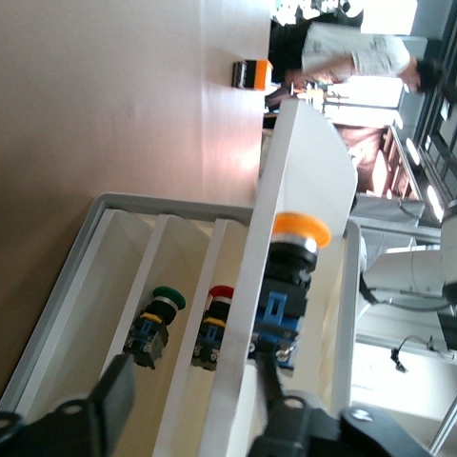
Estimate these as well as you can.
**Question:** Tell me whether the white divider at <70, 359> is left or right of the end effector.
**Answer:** left

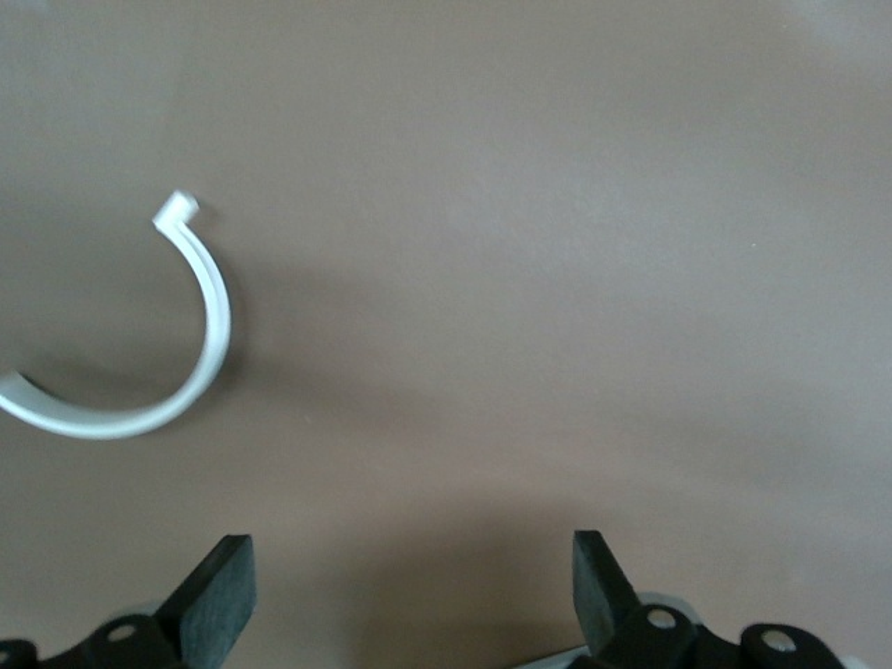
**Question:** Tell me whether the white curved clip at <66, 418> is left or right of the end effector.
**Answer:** left

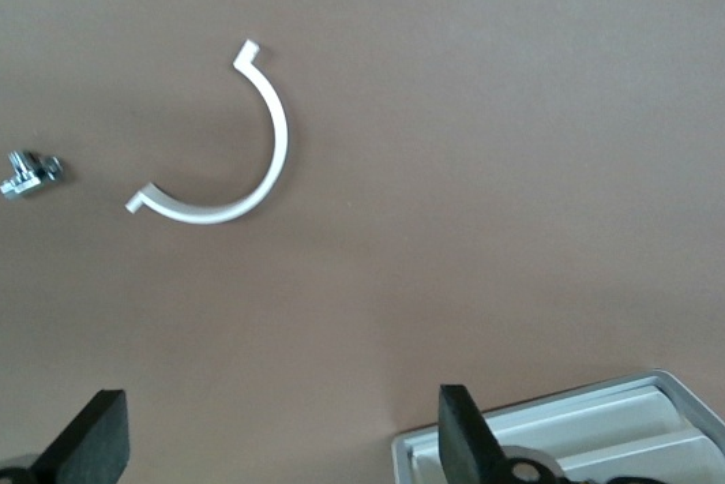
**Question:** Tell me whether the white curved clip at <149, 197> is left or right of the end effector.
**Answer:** left

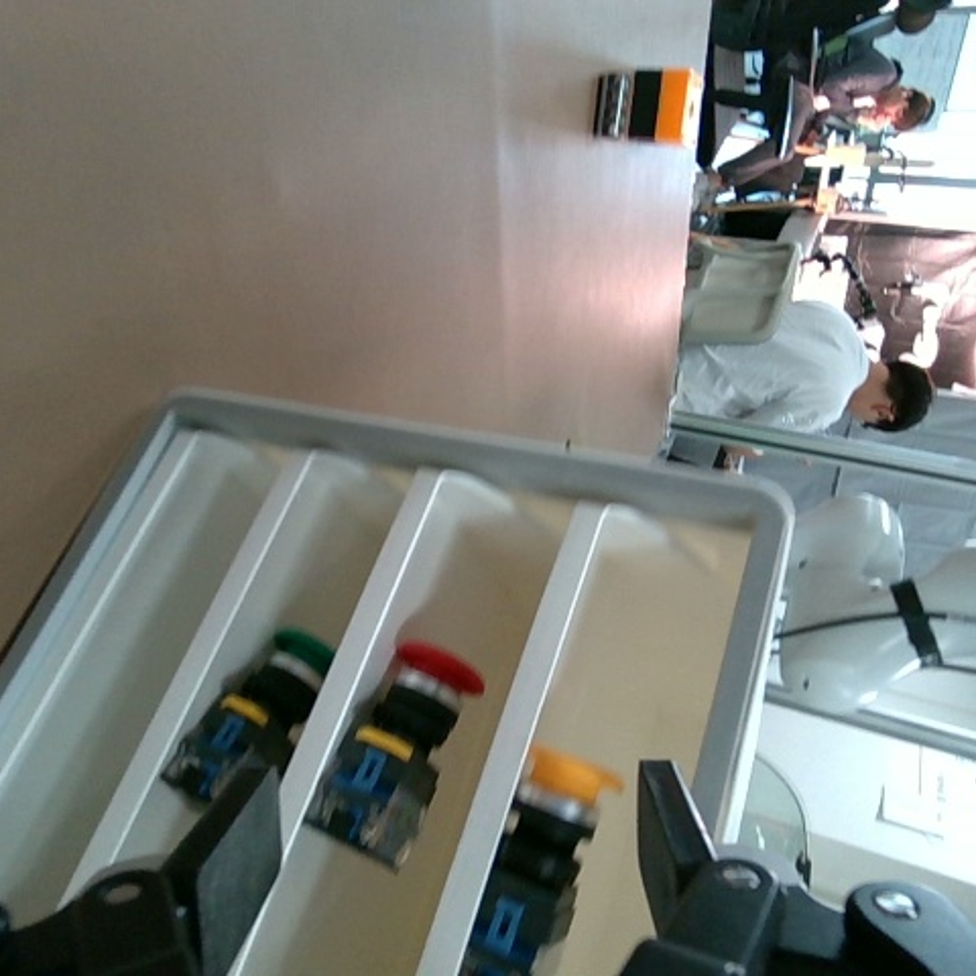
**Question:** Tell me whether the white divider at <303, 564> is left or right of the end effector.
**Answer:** left

